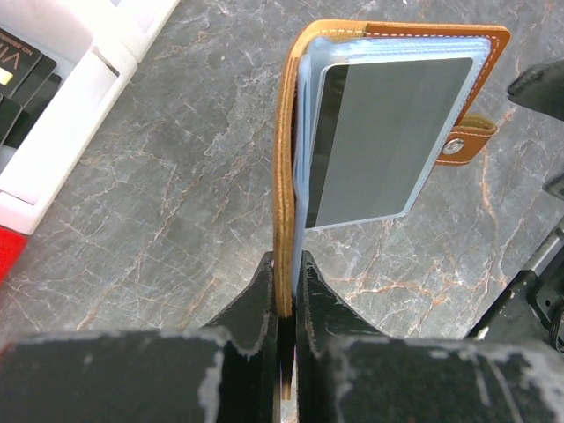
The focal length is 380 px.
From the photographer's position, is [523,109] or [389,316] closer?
[389,316]

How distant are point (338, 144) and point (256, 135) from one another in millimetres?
152

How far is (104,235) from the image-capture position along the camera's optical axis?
24.5cm

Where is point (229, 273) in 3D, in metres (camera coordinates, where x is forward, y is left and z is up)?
(0.265, 0.036, -0.043)

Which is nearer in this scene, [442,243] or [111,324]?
[111,324]

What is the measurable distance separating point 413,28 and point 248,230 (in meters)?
0.18

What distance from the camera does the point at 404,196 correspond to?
0.18 metres

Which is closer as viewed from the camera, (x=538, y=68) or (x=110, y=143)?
(x=538, y=68)

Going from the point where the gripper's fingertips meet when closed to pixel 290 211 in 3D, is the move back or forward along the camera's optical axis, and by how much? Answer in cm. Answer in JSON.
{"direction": "back", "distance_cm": 5.1}

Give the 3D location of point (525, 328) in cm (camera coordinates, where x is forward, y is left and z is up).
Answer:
(33.6, -22.2, -10.6)

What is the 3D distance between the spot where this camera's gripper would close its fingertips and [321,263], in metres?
0.14

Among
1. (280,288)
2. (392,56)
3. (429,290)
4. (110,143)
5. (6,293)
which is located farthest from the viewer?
(429,290)

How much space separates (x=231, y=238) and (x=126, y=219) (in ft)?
0.23

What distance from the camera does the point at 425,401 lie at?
0.03 m

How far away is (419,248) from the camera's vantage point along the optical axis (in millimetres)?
314

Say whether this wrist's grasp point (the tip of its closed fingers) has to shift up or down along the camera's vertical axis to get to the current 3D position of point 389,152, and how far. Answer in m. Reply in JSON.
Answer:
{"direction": "up", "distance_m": 0.043}

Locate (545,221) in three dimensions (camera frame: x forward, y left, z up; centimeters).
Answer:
(36.3, -25.9, -1.0)

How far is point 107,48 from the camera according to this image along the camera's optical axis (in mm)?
217

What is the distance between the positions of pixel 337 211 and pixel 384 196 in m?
0.02

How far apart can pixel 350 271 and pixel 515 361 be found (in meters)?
0.27

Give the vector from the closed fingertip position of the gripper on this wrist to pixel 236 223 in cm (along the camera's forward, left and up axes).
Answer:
(12.2, 3.5, 1.1)

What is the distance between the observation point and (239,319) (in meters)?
0.08

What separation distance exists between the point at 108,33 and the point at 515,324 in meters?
0.39

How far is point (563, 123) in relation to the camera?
1.288 ft

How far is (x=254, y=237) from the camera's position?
27.3 cm

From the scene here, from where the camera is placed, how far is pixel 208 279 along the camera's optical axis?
25.9cm

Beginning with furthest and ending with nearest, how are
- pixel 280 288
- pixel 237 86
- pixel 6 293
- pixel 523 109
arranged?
pixel 523 109 → pixel 237 86 → pixel 6 293 → pixel 280 288
